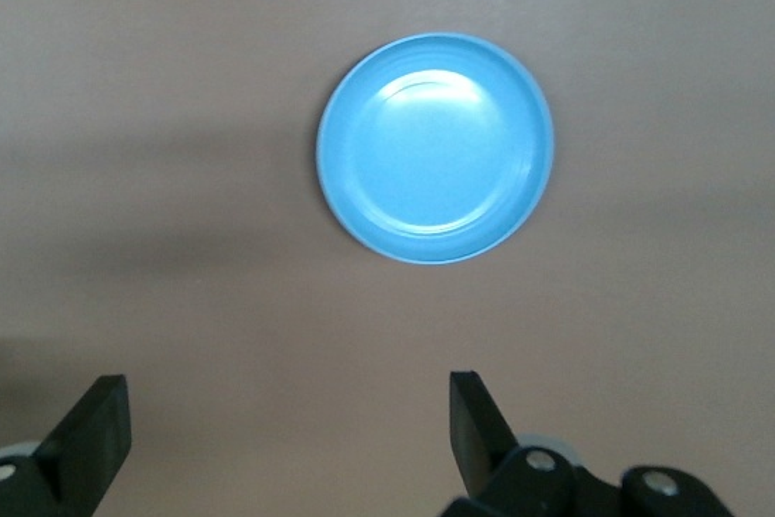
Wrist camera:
How far is it from the fingertips to the blue plate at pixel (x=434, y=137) in cm? Round it. Don't use digits.
Answer: thirty-four centimetres
